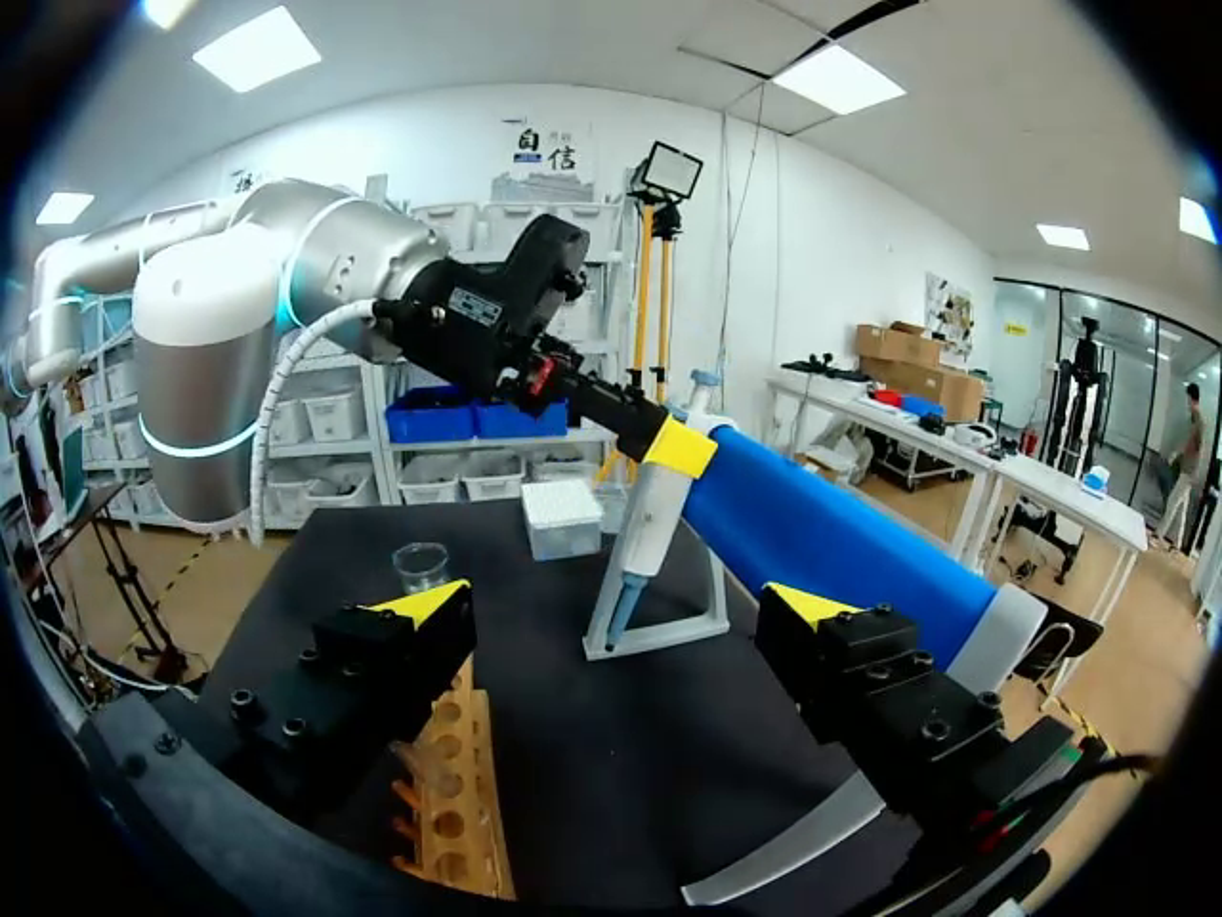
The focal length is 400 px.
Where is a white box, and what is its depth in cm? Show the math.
Location: (562, 511)
Endpoints: (528, 523), (602, 514)
Size in the image = sqrt((602 - 528)**2 + (523 - 514)**2) = 75 px
Real size ~ 10.4 cm
Depth = focal length * real size / size in the image = 400 * 10.4 / 75 = 55.5 cm
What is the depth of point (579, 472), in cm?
204.8
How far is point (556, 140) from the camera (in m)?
1.856
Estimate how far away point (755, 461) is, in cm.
21.4
